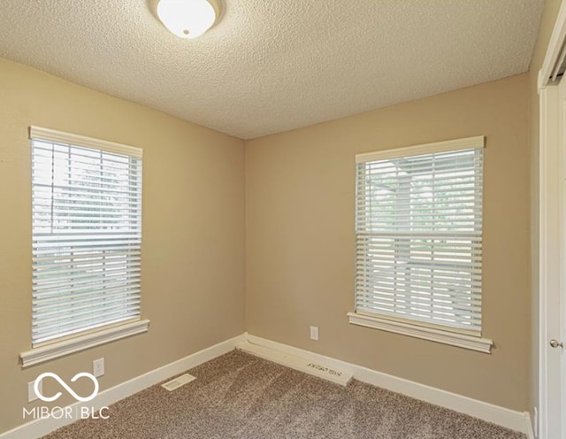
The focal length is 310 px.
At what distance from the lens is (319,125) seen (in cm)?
300

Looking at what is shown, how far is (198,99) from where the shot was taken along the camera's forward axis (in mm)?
2461

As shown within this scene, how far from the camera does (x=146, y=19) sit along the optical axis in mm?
1511

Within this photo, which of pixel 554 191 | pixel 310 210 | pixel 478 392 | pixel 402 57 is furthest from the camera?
pixel 310 210

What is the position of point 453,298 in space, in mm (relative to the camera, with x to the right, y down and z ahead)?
(1234, 574, 2273)

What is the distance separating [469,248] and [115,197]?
2644 millimetres

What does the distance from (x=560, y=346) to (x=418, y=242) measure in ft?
3.75

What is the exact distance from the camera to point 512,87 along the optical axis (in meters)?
2.06

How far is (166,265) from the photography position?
9.06 feet

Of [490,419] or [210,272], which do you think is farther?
[210,272]

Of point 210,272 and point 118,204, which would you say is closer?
point 118,204

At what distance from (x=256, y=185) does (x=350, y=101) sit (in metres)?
1.42

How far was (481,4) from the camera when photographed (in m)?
1.43

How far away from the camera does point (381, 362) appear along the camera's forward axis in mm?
2609

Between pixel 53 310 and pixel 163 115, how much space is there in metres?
1.71

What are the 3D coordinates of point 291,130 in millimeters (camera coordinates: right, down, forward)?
(86, -907, 3201)

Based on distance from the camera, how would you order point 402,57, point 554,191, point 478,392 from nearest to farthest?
point 554,191
point 402,57
point 478,392

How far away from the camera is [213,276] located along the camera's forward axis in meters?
3.20

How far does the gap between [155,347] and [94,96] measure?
204 cm

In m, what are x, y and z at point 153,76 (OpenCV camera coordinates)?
(-0.86, -0.95, 2.09)

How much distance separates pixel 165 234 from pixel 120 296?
61 cm

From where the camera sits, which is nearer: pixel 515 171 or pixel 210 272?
pixel 515 171

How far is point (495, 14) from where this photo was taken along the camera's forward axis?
1484mm
